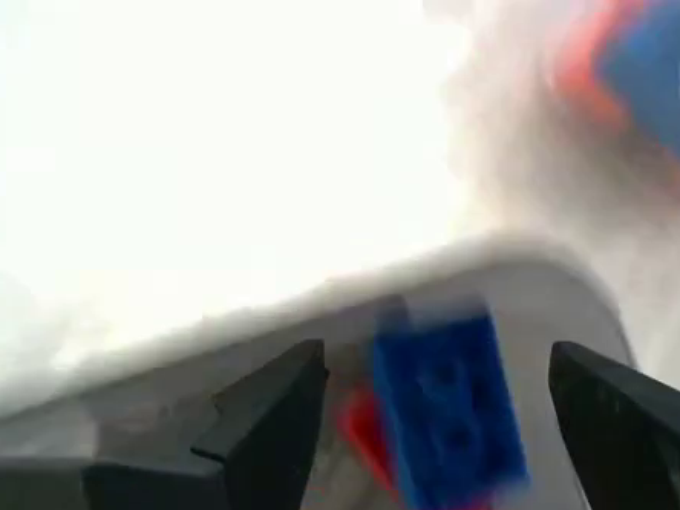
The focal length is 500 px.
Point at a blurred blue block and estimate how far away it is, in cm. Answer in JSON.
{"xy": [449, 406], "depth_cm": 12.9}
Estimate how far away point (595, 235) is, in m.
0.205
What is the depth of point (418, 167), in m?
0.187
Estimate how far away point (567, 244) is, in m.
0.201
